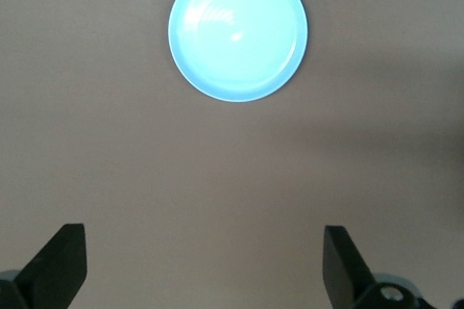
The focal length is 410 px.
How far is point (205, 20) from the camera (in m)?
0.551
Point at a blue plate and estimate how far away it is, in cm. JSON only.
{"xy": [239, 31], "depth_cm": 54.9}
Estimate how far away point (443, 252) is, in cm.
57.4
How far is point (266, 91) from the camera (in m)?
0.551
